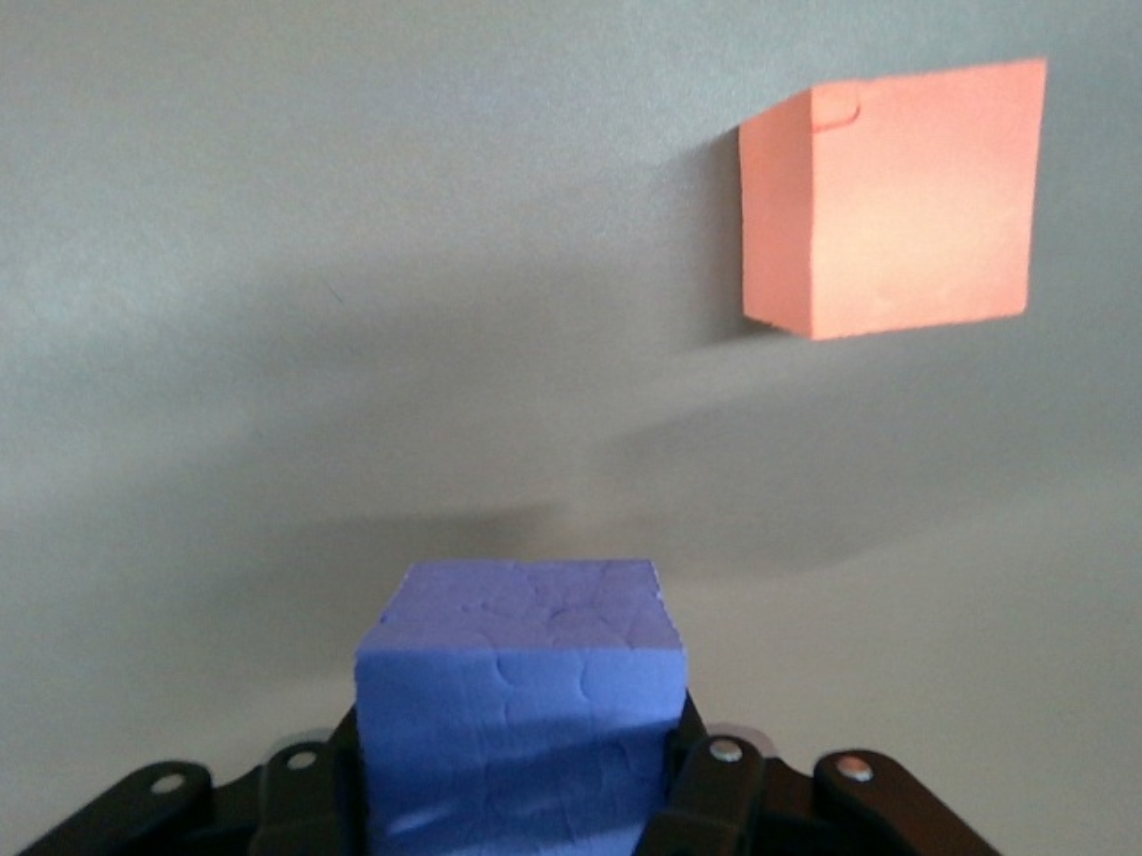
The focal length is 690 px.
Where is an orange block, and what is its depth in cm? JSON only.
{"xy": [893, 198], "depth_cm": 17.3}
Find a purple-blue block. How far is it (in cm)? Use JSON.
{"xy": [518, 687], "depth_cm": 11.9}
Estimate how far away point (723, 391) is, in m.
0.246
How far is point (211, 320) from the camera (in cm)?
23.1
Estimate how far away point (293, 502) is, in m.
0.251
